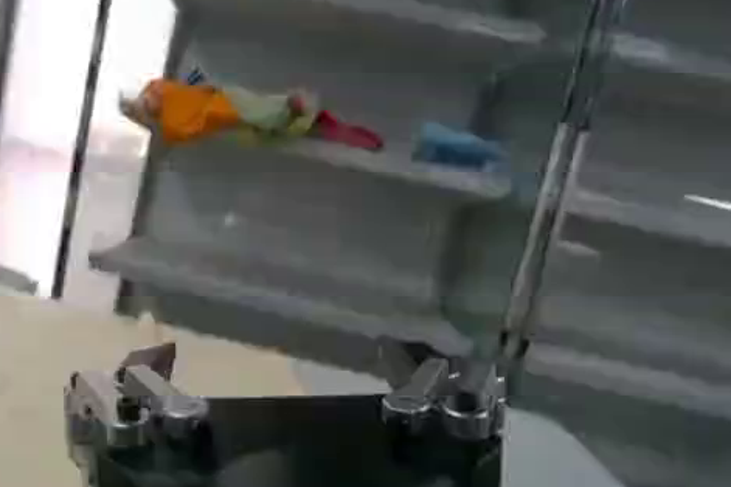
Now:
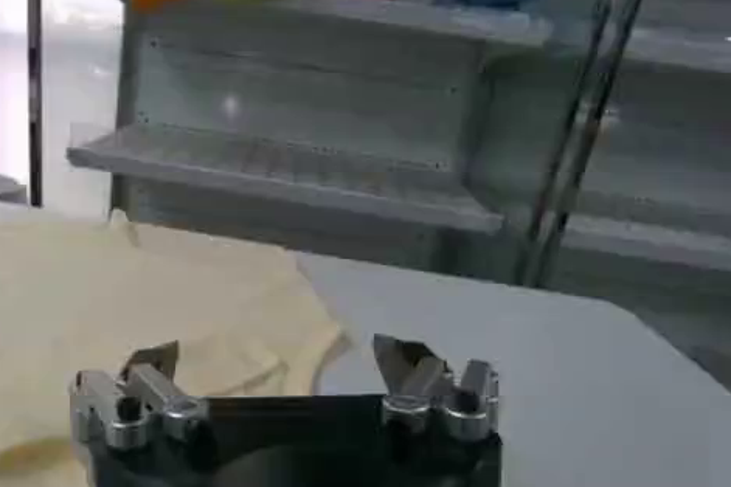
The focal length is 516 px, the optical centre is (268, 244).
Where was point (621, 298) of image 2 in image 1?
[589, 428]
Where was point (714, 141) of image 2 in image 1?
[659, 288]
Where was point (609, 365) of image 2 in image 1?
[534, 458]
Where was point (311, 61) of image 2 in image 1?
[308, 194]
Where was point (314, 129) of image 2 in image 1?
[308, 252]
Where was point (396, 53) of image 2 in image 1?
[382, 193]
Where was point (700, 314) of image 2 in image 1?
[665, 449]
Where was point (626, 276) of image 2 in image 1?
[592, 407]
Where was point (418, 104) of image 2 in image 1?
[400, 237]
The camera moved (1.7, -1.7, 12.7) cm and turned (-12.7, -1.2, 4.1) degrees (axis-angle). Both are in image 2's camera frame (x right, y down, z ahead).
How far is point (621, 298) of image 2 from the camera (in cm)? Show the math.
In image 1: (589, 428)
Lens distortion: small
Without the rotation = (589, 428) rotated by (12.7, 1.2, -4.1) degrees = (597, 286)
Disparity in x = 597 - 621 = -24 px
Pixels from centre = 597 - 268 = 329 px
Depth = (focal length * move right - pixels from centre * move ahead) / disparity = (516 * 1.7 - 329 * 12.7) / (-24) = (877.2 - 4178.3) / (-24) = -3301.1 / (-24) = 137.5 cm
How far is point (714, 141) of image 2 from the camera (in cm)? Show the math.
In image 1: (659, 288)
Lens distortion: small
Without the rotation = (659, 288) rotated by (12.7, 1.2, -4.1) degrees = (679, 143)
Disparity in x = 679 - 714 = -35 px
Pixels from centre = 679 - 268 = 411 px
Depth = (focal length * move right - pixels from centre * move ahead) / disparity = (516 * 1.7 - 411 * 12.7) / (-35) = (877.2 - 5219.7) / (-35) = -4342.5 / (-35) = 124.1 cm
